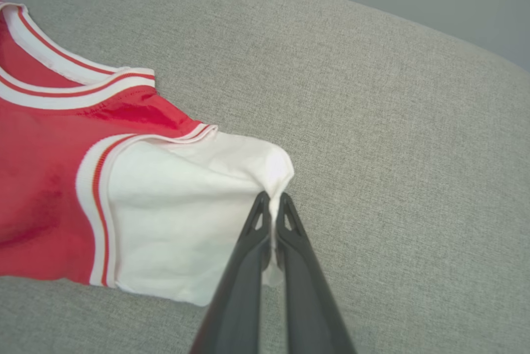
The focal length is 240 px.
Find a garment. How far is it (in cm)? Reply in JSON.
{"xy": [24, 172], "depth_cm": 14.6}
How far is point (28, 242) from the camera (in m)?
0.14
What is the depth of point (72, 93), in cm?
17.6
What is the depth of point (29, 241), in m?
0.14
